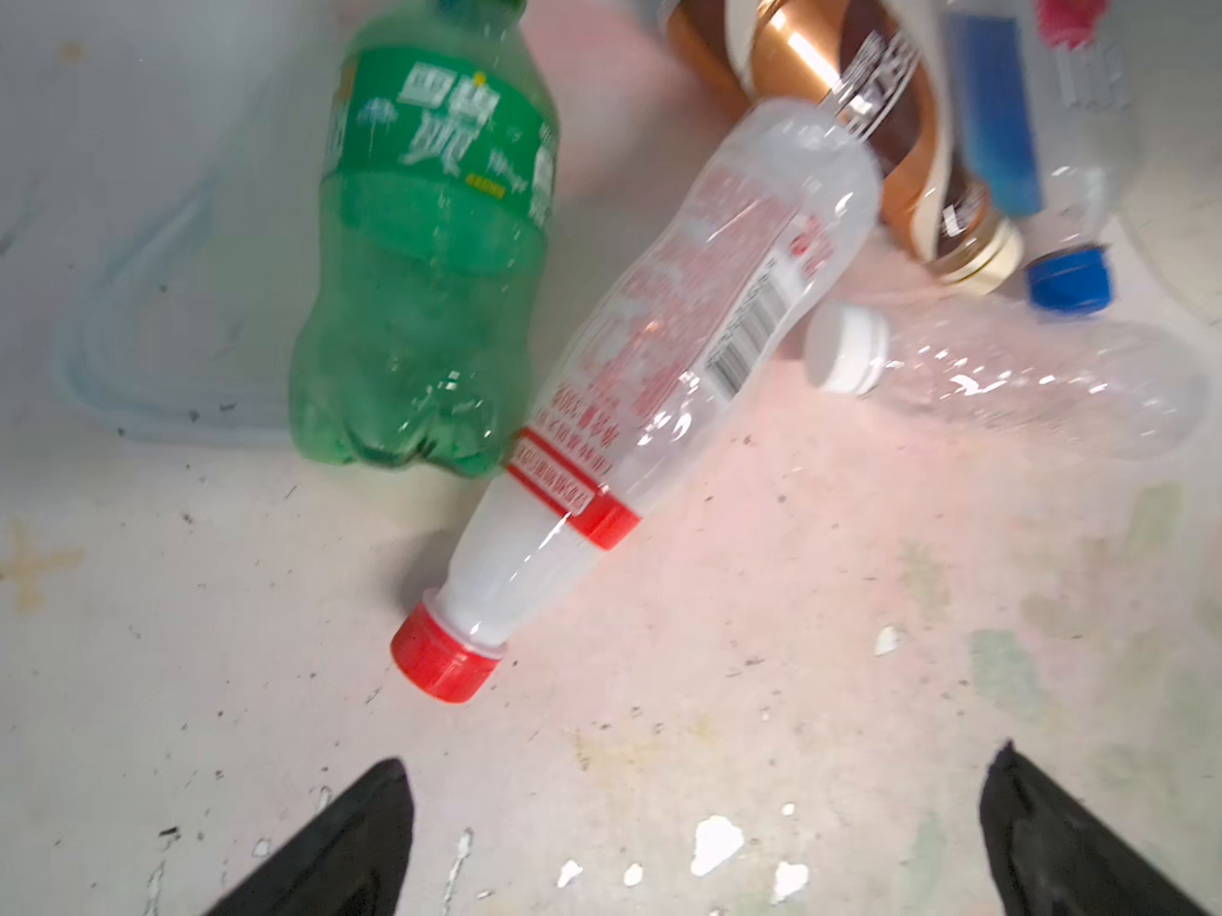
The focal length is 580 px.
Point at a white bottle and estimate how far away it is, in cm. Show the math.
Location: (777, 216)
Opposite edges: (417, 685), (843, 128)
Apparent size = √((843 - 417)² + (685 - 128)²) = 701 px
Physical size ≈ 20.3 cm
Depth = focal length × physical size / apparent size = 580 × 20.3 / 701 = 16.8 cm
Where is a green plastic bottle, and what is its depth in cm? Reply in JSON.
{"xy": [413, 364], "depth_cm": 15.1}
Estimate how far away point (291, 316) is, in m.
0.190
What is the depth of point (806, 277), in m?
0.185
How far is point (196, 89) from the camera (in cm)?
18.7
